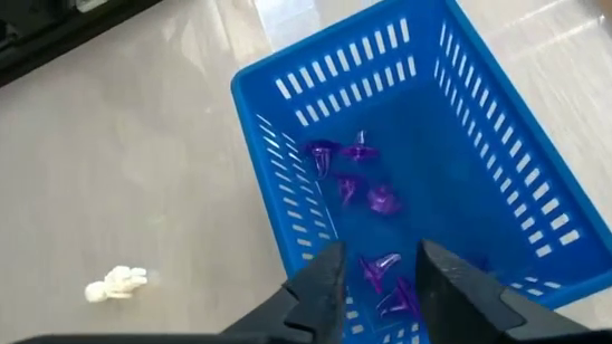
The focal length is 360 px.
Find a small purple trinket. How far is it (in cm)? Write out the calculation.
Position in the image: (375, 267)
Endpoints: (360, 257), (386, 272)
Apparent span = sqrt((386 - 360)^2 + (272 - 257)^2) = 30 px
Actual span: about 1.6 cm
Distance from the camera = focal length * actual span / apparent span = 360 * 1.6 / 30 = 19.2 cm
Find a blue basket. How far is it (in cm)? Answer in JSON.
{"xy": [395, 76], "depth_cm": 21.2}
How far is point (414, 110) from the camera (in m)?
0.215
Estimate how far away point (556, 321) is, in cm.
6.3
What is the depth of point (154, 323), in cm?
21.4
